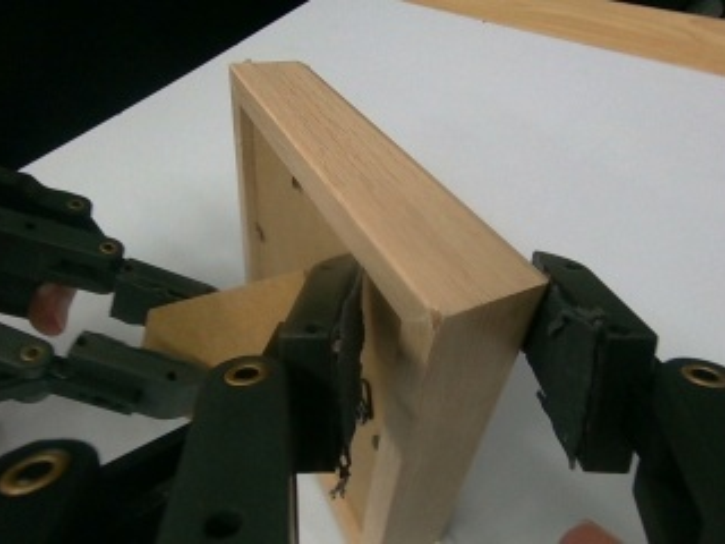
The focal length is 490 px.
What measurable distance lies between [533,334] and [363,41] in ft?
1.260

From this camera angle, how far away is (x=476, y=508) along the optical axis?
0.166 metres

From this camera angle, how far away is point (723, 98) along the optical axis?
0.257m

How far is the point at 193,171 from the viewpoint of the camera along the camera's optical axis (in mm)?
353

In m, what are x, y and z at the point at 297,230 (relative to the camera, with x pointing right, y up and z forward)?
(-0.018, 0.012, 0.145)

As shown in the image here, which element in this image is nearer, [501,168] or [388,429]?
[388,429]

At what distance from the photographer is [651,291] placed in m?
0.198

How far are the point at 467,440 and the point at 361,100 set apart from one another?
298mm

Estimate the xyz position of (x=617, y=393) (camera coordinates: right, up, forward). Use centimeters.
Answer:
(3.8, -1.8, 7.0)

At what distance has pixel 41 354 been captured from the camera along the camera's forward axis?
141 mm

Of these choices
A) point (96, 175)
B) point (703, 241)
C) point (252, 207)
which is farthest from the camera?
point (96, 175)

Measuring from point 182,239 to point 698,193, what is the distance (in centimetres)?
28.1

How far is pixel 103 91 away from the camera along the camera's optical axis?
1.966 ft

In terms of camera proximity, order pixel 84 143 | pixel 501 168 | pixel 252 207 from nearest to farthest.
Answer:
pixel 252 207
pixel 501 168
pixel 84 143

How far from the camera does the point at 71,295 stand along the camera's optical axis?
0.189 meters

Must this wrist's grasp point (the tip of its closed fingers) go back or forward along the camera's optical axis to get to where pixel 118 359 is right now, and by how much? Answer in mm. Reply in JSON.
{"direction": "forward", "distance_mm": 36}

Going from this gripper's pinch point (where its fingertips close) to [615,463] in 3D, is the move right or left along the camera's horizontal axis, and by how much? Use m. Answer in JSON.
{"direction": "right", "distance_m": 0.023}

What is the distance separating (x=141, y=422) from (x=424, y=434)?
0.591 ft

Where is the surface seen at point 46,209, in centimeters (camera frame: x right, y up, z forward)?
(-10.9, 2.2, 17.7)

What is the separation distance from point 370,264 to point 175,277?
0.367 ft

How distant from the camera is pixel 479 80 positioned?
0.330 metres

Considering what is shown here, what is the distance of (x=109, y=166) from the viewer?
0.389 meters

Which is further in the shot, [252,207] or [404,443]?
[252,207]

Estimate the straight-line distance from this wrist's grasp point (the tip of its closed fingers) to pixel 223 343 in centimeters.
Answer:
8.1

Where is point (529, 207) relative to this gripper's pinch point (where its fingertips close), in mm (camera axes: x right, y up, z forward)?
(69, 39, 134)

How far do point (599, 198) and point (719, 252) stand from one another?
58 mm

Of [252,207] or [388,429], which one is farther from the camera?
[252,207]
